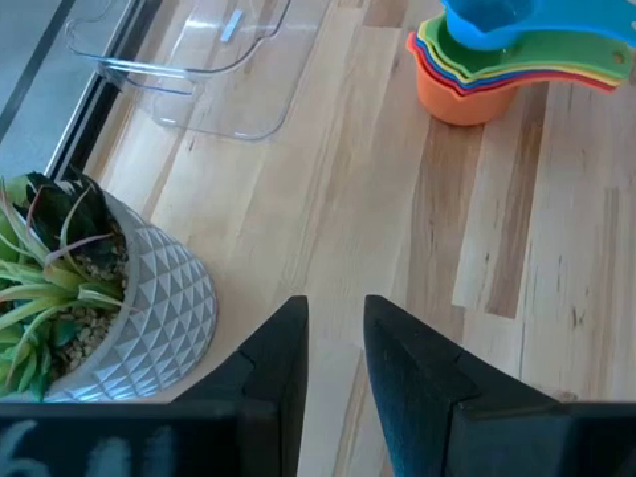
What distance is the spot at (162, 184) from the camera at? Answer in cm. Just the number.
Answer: 39.8
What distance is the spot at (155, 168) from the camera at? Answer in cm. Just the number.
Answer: 40.6
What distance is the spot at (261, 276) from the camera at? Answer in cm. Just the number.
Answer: 35.2
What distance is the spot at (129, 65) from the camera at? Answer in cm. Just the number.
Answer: 32.7
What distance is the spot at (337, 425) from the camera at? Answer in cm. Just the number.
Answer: 30.4
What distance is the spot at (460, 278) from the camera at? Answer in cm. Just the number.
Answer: 32.4
